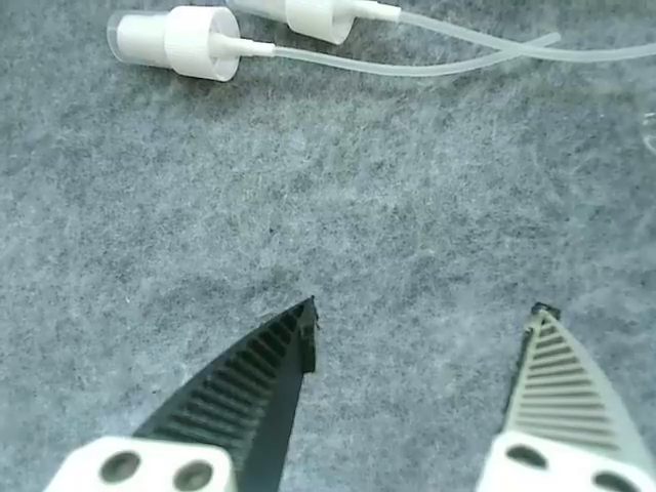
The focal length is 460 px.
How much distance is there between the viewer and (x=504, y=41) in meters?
0.145

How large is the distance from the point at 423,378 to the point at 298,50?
0.117 m

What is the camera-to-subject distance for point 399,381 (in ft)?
0.494

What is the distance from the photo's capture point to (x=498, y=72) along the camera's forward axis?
0.145 meters

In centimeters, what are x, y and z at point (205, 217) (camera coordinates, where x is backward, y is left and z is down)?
(-16.7, 4.4, -1.0)

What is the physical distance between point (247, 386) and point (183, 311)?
78mm

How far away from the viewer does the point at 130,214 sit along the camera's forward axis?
0.174m

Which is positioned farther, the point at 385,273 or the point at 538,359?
the point at 385,273

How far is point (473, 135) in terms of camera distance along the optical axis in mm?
147

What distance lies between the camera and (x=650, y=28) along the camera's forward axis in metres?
0.136

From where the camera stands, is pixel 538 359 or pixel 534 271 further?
pixel 534 271

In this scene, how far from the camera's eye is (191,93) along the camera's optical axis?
6.66 inches

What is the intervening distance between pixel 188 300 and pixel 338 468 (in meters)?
0.078

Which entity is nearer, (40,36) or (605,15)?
(605,15)

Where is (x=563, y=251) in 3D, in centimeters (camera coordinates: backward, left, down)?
(-14.0, -7.1, 0.2)

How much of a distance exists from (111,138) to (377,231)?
10.8 cm

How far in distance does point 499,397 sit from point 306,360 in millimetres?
63

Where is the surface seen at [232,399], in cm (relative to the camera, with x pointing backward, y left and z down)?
(-9.4, 1.9, 3.1)

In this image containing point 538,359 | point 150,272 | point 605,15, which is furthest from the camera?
point 150,272

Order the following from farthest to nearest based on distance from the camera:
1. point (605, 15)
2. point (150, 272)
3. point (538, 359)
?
point (150, 272) > point (605, 15) > point (538, 359)

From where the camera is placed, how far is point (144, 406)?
0.171 m

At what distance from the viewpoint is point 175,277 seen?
16.9cm
